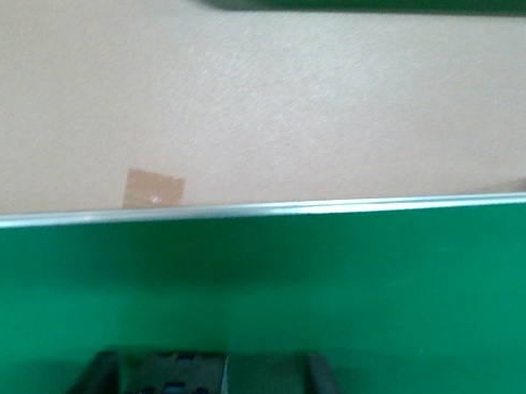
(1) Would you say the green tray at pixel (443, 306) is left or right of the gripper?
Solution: Right, as far as I can tell.
